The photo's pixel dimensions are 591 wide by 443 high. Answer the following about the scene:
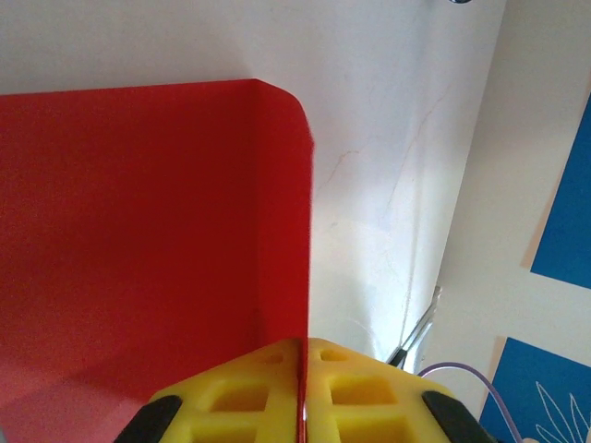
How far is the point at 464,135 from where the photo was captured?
0.475 m

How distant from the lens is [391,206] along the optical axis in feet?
0.988

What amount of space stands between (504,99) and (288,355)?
61.2 cm

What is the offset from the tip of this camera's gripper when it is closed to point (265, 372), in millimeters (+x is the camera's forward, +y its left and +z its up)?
(-21, 8, 4)

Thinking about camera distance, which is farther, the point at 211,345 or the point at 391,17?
the point at 391,17

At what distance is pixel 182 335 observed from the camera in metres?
0.130

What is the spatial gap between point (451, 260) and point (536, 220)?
0.491 feet

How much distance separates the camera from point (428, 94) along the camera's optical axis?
306 millimetres

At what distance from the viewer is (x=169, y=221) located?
0.366ft

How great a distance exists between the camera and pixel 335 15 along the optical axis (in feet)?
0.533

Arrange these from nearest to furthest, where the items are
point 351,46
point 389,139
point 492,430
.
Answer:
point 351,46
point 389,139
point 492,430

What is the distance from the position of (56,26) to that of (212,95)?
44 mm

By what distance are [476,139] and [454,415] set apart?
61.5cm

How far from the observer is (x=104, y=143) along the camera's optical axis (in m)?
0.090

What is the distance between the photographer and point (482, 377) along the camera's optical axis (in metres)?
0.428

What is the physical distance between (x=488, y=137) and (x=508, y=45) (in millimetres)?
135

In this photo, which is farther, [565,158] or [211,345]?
[565,158]

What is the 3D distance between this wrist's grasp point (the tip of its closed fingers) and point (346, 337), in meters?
0.214

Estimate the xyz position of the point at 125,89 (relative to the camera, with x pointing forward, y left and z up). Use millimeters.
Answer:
(92, 44, 34)

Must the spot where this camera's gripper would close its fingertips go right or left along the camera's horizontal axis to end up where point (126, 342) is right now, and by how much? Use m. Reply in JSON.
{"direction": "left", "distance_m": 0.054}

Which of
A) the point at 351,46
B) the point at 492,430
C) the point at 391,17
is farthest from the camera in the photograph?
the point at 492,430

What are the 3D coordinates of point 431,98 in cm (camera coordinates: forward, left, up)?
(31.4, -11.8, 10.7)

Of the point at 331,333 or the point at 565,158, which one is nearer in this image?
the point at 331,333

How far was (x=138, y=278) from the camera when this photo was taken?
108mm

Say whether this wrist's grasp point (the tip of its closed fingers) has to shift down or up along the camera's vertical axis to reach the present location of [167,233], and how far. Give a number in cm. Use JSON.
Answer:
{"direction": "up", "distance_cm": 3.1}

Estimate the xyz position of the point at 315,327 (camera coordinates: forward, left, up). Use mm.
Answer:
(238, -13, -70)

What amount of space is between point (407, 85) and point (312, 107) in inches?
4.98
